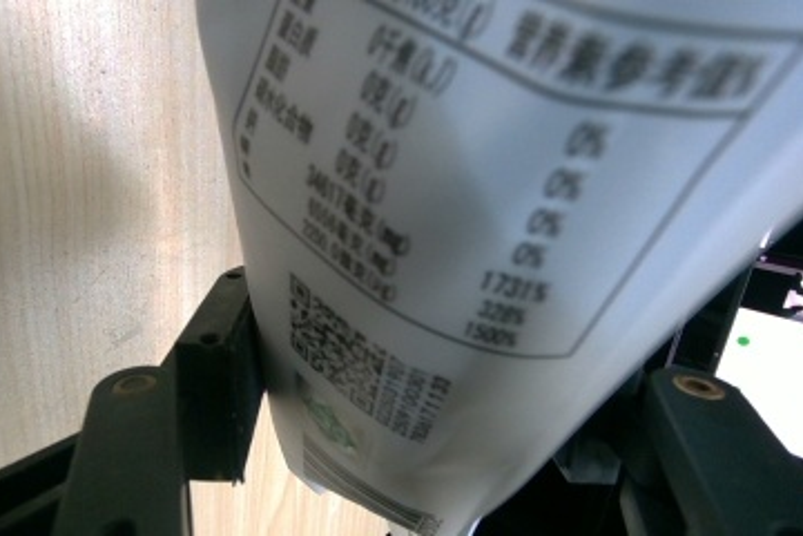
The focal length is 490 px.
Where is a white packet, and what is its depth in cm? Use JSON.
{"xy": [520, 166], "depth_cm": 4.4}
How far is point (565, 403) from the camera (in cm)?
6.1
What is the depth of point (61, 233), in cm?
14.5
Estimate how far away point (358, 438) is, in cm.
7.7
